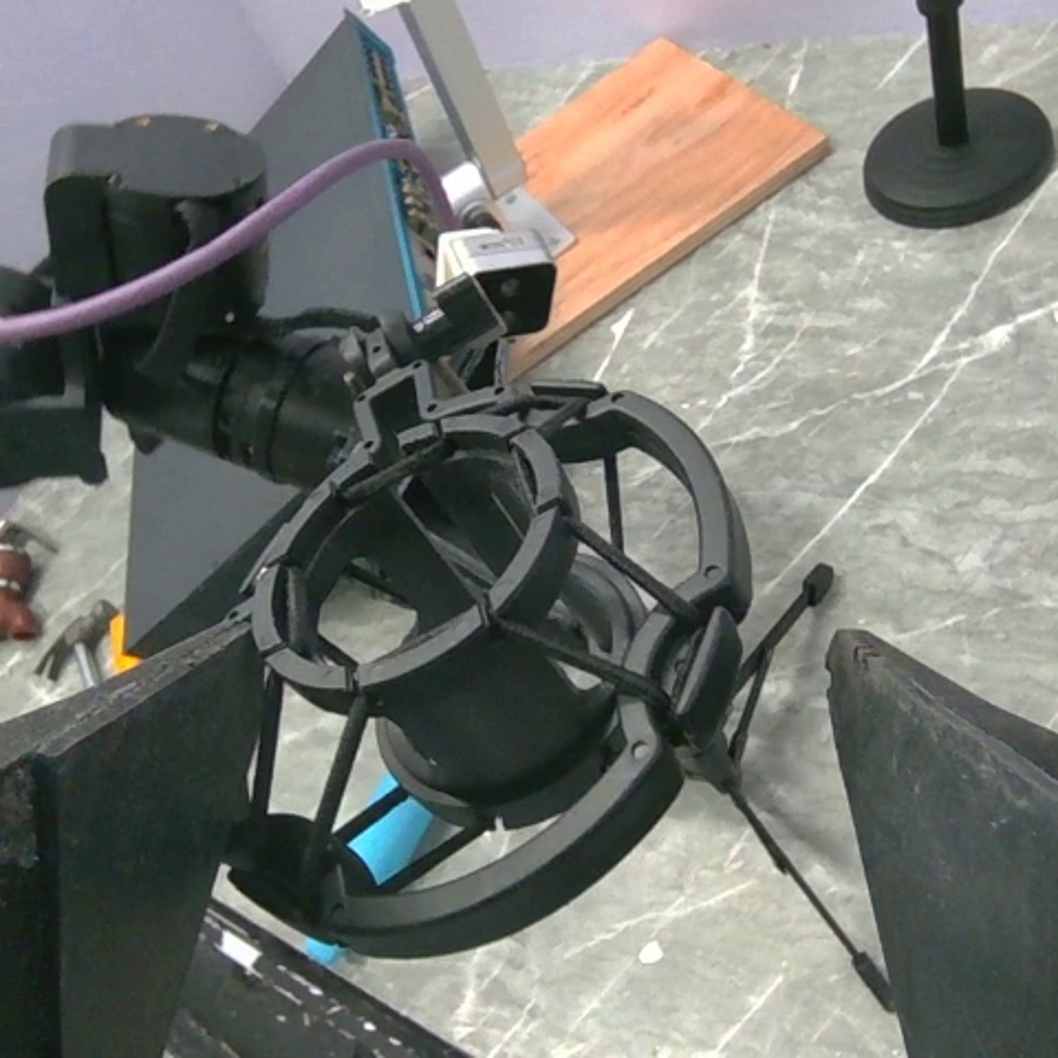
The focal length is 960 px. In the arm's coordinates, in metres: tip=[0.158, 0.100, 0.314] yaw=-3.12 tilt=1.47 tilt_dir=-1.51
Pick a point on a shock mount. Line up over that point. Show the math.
Shock mount: pixel (488, 640)
Spot straight below the gripper: (867, 966)
Error right in the image ≈ -0.005 m
Error up in the image ≈ -0.003 m
Image right, in the arm's axes = (cos(yaw), sin(yaw)) = (cos(-3.12), sin(-3.12)) = (-1.000, -0.022)
Image up, in the arm's axes = (-sin(yaw), cos(yaw)) = (0.022, -1.000)
Move = error right * image right + error up * image up = -0.005 * (-1.000, -0.022) + (-0.003) * (0.022, -1.000) = (0.005, 0.003) m
Goal = tip + move = (0.158, 0.100) + (0.005, 0.003) = (0.163, 0.103) m
Length of the move = sqrt(0.005^2 + 0.003^2) = 0.006 m
Already lined up (within 0.02 m)? 0.006 < 0.02, so yes
